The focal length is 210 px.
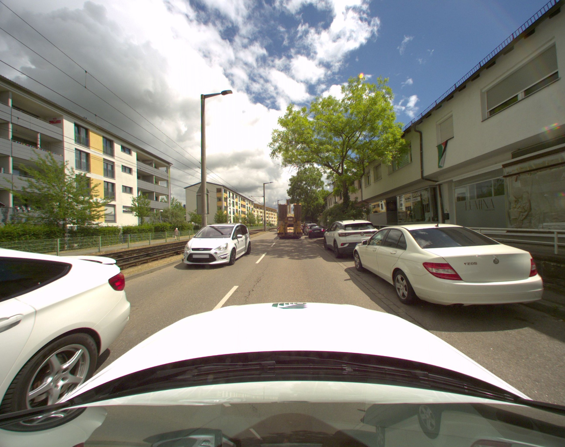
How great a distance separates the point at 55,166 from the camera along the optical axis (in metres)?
20.5

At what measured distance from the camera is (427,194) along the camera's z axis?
13.2 metres

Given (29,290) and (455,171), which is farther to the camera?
(455,171)

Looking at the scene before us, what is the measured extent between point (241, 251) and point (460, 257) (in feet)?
26.1

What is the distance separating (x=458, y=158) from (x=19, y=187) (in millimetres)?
28482

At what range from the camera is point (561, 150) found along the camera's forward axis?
6.27 meters

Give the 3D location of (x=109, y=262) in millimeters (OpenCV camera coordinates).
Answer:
(-2127, 476, 2539)

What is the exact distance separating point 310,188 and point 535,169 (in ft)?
121

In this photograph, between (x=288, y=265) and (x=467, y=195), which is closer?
(x=288, y=265)

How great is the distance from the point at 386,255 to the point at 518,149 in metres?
7.87

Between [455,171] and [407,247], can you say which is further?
[455,171]

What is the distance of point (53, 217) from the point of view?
660 inches

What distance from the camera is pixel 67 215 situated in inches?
668

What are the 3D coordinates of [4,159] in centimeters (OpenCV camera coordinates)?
(-2313, -512, 1736)

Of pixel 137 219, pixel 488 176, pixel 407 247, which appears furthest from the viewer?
pixel 137 219

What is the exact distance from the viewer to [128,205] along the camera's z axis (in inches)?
1155

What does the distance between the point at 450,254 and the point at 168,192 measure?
143 ft

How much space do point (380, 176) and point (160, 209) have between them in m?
31.6

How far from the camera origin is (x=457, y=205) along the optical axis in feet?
34.1

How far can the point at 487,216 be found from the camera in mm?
8805

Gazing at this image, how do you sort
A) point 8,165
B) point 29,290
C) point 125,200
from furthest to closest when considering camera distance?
1. point 125,200
2. point 8,165
3. point 29,290

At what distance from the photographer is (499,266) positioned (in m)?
3.12

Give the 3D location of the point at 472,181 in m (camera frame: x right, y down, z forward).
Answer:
(8.41, -1.84, 9.58)
